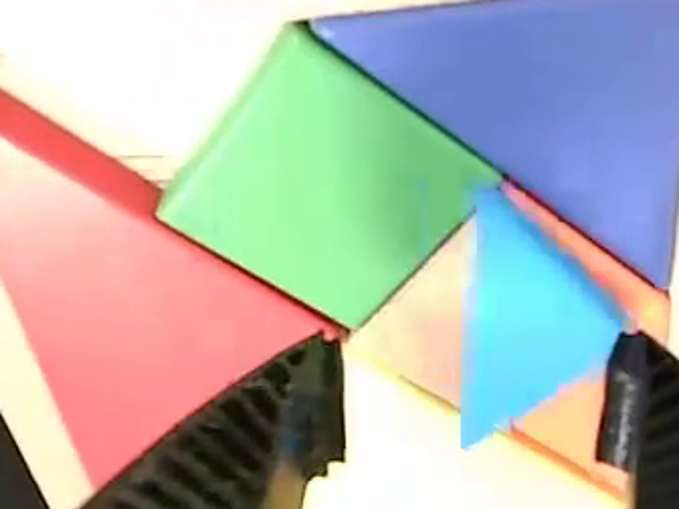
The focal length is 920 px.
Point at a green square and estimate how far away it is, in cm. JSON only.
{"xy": [324, 174], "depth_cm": 13.3}
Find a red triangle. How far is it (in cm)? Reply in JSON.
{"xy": [116, 285], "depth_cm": 14.3}
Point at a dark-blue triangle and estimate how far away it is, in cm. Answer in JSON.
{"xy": [560, 95], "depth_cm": 12.8}
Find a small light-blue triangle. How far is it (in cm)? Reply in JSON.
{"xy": [528, 312], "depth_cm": 14.0}
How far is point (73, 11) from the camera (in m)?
0.12
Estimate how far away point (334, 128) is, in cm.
12.9
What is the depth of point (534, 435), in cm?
16.3
